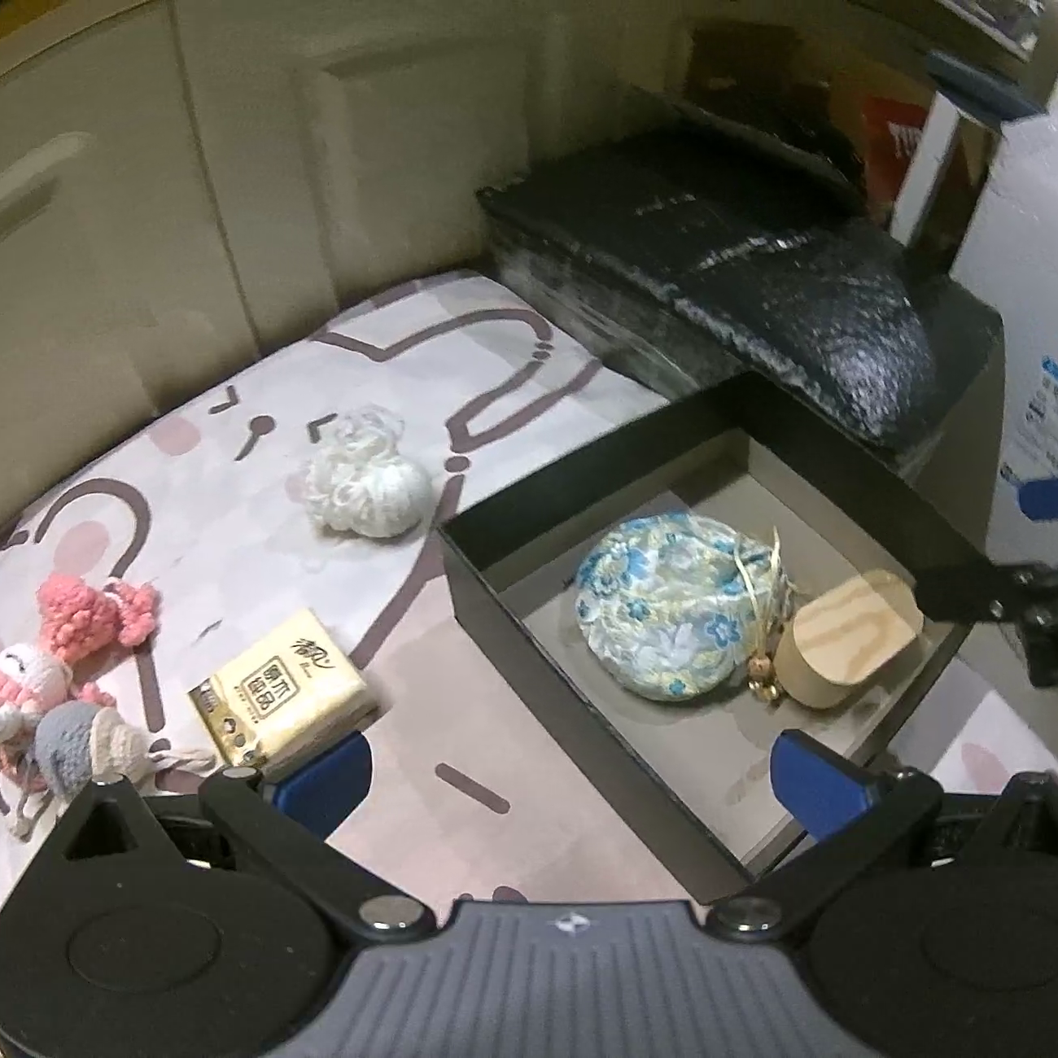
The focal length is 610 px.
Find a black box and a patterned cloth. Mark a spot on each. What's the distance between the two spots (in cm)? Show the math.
Black box: pixel (745, 453), depth ≈ 34.7 cm
Patterned cloth: pixel (664, 608), depth ≈ 26.0 cm
Gap in the image plane ≈ 11.1 cm
Depth gap = 34.7 - 26.0 = 8.7 cm
Distance = √(gap in the image plane² + depth gap²) = √(11.1² + 8.7²) = 14.1 cm
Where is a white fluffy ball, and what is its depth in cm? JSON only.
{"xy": [361, 487], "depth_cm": 29.0}
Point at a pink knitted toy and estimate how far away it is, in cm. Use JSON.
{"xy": [67, 608], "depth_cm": 23.4}
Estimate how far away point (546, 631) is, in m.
0.288
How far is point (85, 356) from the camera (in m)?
0.286
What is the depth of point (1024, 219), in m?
0.287
